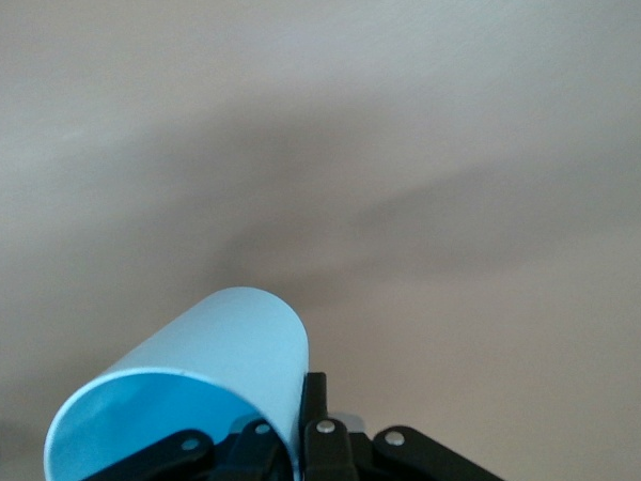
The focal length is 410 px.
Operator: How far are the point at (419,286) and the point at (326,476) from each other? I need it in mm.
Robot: Looks like 210 mm.
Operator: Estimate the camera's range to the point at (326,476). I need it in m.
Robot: The depth is 0.089 m.
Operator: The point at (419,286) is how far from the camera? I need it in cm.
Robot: Its depth is about 28.7 cm.
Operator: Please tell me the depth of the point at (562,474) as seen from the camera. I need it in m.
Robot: Estimated at 0.345 m.
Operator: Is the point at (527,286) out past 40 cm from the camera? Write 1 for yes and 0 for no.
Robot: 0
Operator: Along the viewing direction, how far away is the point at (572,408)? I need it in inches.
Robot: Looks like 12.6 in.
